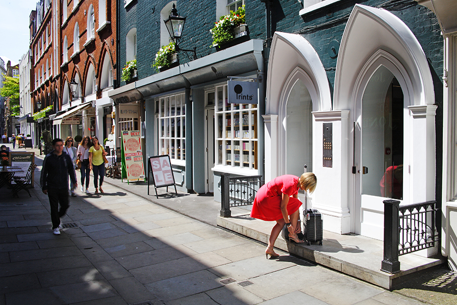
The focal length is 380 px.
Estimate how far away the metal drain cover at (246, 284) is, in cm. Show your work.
Opposite edges: (237, 283), (253, 283)
Physical size ≈ 19.9 cm
Apparent size = 253 - 237 = 16 px
Distance = focal length * physical size / apparent size = 380 * 19.9 / 16 = 472.6 cm
